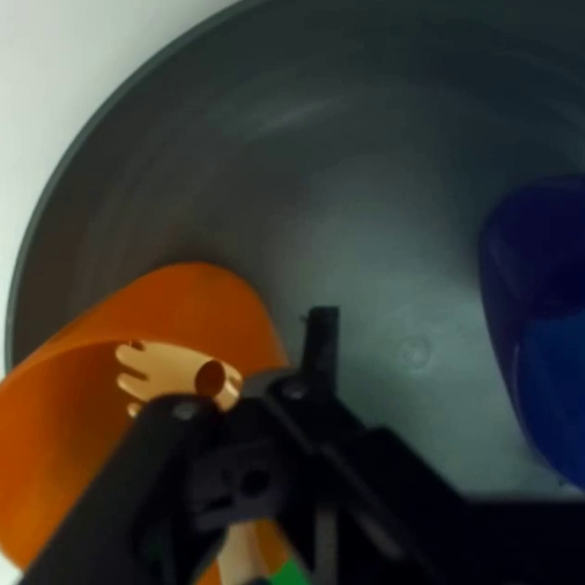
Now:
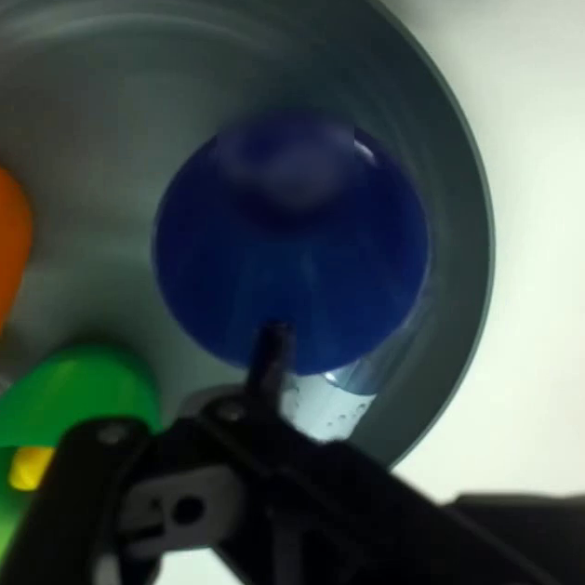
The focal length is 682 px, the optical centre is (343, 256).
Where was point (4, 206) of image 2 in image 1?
[256, 328]
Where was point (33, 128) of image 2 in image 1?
[262, 232]
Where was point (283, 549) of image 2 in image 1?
on the gripper
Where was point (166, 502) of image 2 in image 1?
on the gripper
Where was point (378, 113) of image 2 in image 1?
out of view
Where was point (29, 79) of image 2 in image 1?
[257, 179]
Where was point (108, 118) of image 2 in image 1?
[343, 210]
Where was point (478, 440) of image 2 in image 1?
out of view
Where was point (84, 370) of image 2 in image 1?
hidden
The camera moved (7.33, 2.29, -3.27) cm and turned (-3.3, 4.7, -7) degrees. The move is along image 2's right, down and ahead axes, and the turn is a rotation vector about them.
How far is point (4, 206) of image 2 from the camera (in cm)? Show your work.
Match in image 1: (256, 328)
Lens distortion: small
Corrected for the turn = (256, 328) rotated by (3.3, -4.7, 7) degrees = (193, 275)
Disparity in x = 193 - 4 = 189 px
Pixels from centre = 193 - 343 = -150 px
Depth = (focal length · move right - pixels from centre · move ahead) / disparity = (682 · 7.33 - (-150) · (-3.27)) / 189 = (4999.06 - 490.5) / 189 = 4508.56 / 189 = 23.9 cm
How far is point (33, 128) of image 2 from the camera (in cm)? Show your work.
Match in image 1: (262, 232)
Lens distortion: small
Corrected for the turn = (262, 232) rotated by (3.3, -4.7, 7) degrees = (210, 179)
Disparity in x = 210 - 33 = 177 px
Pixels from centre = 210 - 343 = -133 px
Depth = (focal length · move right - pixels from centre · move ahead) / disparity = (682 · 7.33 - (-133) · (-3.27)) / 177 = (4999.06 - 434.91) / 177 = 4564.15 / 177 = 25.8 cm
